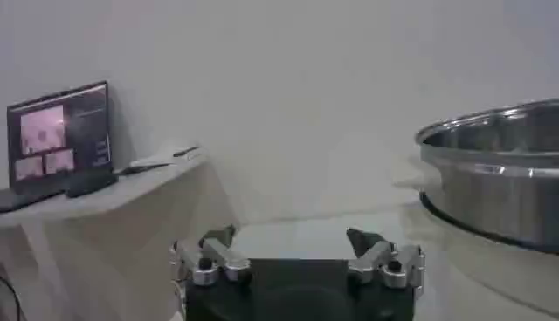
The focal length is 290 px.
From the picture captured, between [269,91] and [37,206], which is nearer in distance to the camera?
[37,206]

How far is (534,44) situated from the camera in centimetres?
56.2

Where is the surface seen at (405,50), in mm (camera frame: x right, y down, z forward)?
(273, -249, 625)

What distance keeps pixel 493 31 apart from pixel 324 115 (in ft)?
1.235

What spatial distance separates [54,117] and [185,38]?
45.5 centimetres

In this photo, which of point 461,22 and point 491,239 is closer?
point 491,239

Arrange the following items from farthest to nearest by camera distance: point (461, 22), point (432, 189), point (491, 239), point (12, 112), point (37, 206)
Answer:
1. point (12, 112)
2. point (461, 22)
3. point (37, 206)
4. point (432, 189)
5. point (491, 239)

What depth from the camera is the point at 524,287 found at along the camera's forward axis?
0.782 feet

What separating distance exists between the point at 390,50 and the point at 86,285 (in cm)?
114.9

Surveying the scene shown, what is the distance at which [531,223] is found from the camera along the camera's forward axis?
218mm

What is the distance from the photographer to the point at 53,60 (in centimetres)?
82.8

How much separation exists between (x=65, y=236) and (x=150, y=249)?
323mm

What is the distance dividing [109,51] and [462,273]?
92.2cm

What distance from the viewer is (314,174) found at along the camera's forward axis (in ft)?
2.352

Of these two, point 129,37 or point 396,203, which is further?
point 129,37

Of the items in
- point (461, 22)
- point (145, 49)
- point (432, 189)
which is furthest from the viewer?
point (145, 49)

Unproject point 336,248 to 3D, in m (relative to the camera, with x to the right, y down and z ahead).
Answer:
(0.109, 0.162, 0.557)

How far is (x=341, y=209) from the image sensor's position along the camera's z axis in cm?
71.3

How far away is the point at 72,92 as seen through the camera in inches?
31.88

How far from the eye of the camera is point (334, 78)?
66.8 cm

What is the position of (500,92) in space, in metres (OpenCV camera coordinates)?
(0.459, -0.149, 0.597)

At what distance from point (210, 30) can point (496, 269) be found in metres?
0.727

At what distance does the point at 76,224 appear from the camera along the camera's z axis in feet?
3.011
